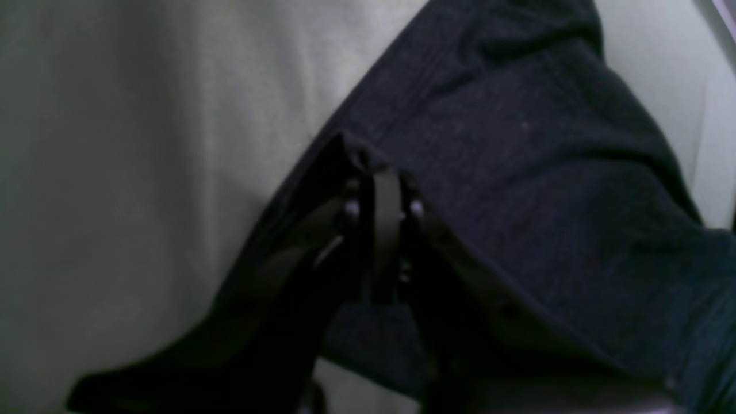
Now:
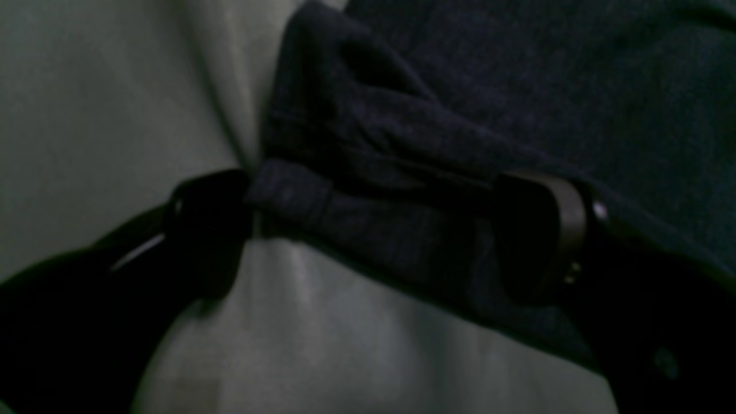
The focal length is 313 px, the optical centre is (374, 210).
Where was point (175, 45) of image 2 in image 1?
[178, 181]
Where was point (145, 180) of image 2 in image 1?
[140, 284]
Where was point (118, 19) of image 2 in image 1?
[135, 161]
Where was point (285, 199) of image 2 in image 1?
moved
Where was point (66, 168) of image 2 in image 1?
[78, 274]
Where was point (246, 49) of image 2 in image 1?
[233, 186]
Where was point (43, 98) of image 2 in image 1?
[66, 219]
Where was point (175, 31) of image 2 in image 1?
[179, 171]
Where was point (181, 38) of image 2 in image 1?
[183, 177]
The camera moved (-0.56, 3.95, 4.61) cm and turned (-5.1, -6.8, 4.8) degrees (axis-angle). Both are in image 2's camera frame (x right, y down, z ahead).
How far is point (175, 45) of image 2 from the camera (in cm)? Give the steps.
Match in image 1: (178, 181)
Lens distortion: small
Corrected for the turn = (178, 181) rotated by (5.1, 6.8, -4.8) degrees = (222, 170)
Parallax in y = 170 - 45 = 125 px
Pixels from centre = 170 - 210 = -40 px
Depth = (focal length × move down - pixels from centre × move ahead) / parallax = (313 × 3.95 - (-40) × 4.61) / 125 = (1236.35 - (-184.4)) / 125 = 1420.75 / 125 = 11.4 cm
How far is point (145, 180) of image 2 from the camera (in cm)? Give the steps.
Match in image 1: (140, 284)
Lens distortion: small
Corrected for the turn = (140, 284) rotated by (5.1, 6.8, -4.8) degrees = (202, 267)
Parallax in y = 267 - 180 = 87 px
Pixels from centre = 267 - 210 = 57 px
Depth = (focal length × move down - pixels from centre × move ahead) / parallax = (313 × 3.95 - 57 × 4.61) / 87 = (1236.35 - 262.77) / 87 = 973.58 / 87 = 11.2 cm
